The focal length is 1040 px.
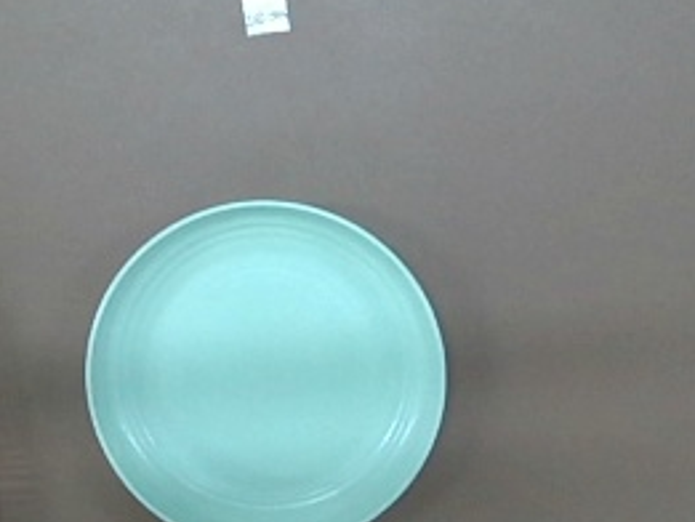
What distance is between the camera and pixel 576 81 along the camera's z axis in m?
0.57

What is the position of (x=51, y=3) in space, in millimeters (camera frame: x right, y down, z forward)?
(-163, -141, 562)

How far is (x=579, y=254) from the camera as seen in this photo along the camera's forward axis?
58.6 centimetres

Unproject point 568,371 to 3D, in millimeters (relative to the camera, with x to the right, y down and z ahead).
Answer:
(125, 63, 594)

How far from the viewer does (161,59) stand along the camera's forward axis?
0.57 metres

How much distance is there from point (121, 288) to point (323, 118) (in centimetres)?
14.6

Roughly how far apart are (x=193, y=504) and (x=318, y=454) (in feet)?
0.25

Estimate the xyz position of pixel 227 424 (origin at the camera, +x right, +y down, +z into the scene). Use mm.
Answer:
(-69, 94, 587)

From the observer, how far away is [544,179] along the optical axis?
58.0cm

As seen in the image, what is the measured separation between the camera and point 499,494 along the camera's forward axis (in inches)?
23.66

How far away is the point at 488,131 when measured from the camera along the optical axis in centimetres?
57.6

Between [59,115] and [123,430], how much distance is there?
0.18 meters

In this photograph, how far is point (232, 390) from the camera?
0.59 m

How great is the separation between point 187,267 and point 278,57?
126mm

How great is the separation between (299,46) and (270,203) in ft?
0.29

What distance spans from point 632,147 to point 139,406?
311mm

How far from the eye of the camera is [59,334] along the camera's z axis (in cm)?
58.4

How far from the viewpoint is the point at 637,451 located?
60.0 centimetres
